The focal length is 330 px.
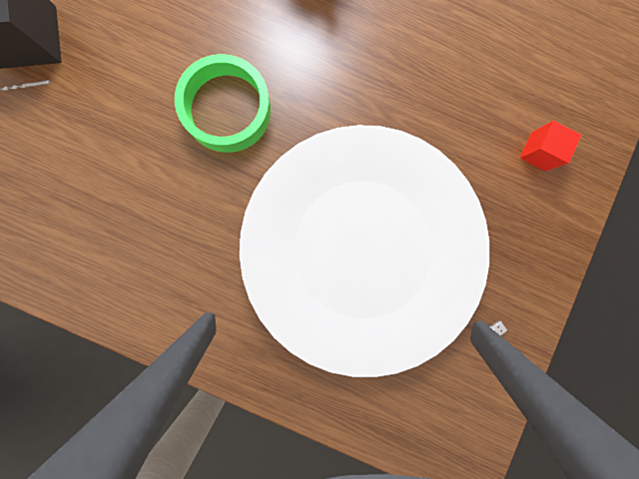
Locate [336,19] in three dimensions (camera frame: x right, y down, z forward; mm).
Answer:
(19, -242, 363)

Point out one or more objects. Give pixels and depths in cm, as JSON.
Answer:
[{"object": "plate", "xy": [364, 250], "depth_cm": 34.7}, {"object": "cube", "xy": [550, 146], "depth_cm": 33.3}]

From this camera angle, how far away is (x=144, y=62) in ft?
1.15

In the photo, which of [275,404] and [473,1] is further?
[473,1]

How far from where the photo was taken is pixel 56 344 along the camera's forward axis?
1078mm

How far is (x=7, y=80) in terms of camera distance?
0.34 meters

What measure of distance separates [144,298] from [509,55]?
0.48 meters

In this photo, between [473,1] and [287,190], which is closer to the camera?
[287,190]

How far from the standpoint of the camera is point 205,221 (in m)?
0.35

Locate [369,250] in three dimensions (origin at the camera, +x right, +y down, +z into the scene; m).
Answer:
(0.053, 0.012, 0.348)

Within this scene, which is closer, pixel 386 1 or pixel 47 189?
pixel 47 189

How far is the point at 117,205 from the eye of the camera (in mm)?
342

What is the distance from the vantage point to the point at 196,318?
340 millimetres

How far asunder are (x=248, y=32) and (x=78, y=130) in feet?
0.68

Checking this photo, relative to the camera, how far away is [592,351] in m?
1.16

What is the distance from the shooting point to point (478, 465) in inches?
13.60

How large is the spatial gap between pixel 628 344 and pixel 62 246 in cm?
162.5

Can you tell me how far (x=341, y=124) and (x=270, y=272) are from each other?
0.18m
